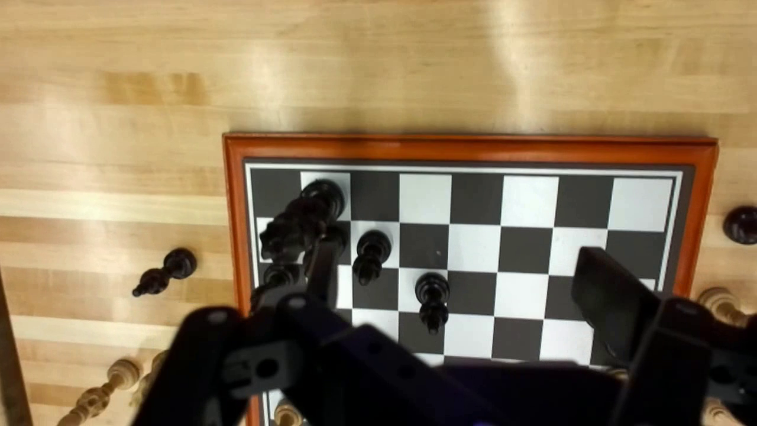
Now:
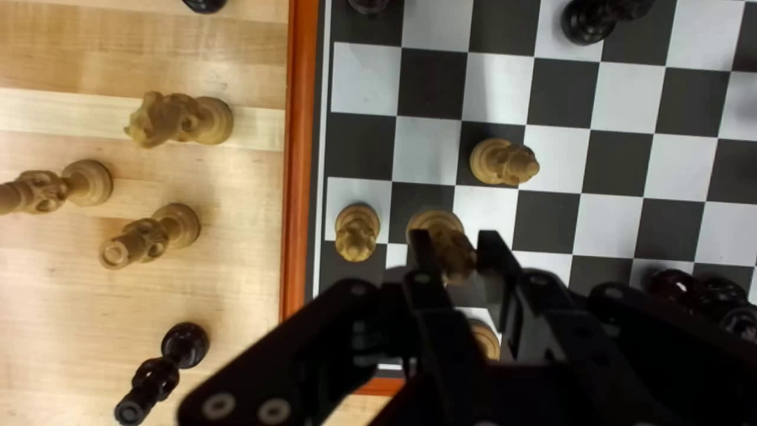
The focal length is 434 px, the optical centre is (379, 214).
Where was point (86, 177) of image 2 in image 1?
[122, 377]
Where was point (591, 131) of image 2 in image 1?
[447, 357]
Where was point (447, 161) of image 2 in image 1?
hidden
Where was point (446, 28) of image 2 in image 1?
[337, 295]
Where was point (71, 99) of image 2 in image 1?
[109, 325]
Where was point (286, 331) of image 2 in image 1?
on the gripper
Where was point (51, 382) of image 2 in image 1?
out of view
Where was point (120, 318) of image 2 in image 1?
out of view
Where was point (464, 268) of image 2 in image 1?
moved
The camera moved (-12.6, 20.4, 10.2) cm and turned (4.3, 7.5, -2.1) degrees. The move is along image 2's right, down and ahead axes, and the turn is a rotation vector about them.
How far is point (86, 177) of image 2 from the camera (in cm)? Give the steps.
Match in image 1: (122, 377)
Lens distortion: small
Without the rotation = (122, 377) rotated by (-4.3, -7.5, 2.1) degrees = (20, 421)
Shift in y = 421 − 177 = 244 px
Pixels from centre = 421 − 214 = 207 px
Depth = (focal length × move down − pixels from centre × move ahead) / shift = (434 × 20.4 − 207 × 10.2) / 244 = (8853.6 − 2111.4) / 244 = 6742.2 / 244 = 27.6 cm
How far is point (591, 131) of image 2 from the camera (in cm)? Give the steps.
Match in image 1: (447, 357)
Lens distortion: small
Without the rotation = (447, 357) rotated by (-4.3, -7.5, 2.1) degrees = (385, 394)
Shift in y = 394 − 131 = 263 px
Pixels from centre = 394 − 214 = 180 px
Depth = (focal length × move down − pixels from centre × move ahead) / shift = (434 × 20.4 − 180 × 10.2) / 263 = (8853.6 − 1836) / 263 = 7017.6 / 263 = 26.7 cm
